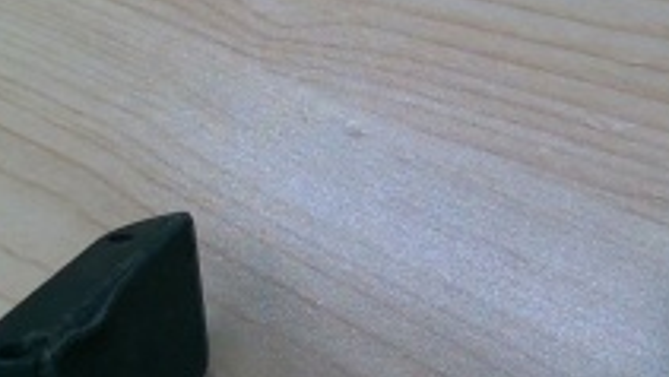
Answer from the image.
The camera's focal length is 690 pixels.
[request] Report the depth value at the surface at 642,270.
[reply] 10.2 centimeters
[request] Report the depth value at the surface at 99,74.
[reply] 13.3 centimeters
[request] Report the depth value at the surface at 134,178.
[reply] 12.1 centimeters
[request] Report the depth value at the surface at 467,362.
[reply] 9.8 centimeters
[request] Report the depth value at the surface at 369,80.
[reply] 12.6 centimeters
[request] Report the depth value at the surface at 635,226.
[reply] 10.5 centimeters
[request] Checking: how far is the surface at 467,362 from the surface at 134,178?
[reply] 6.3 centimeters
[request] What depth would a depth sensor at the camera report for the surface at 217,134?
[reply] 12.3 centimeters
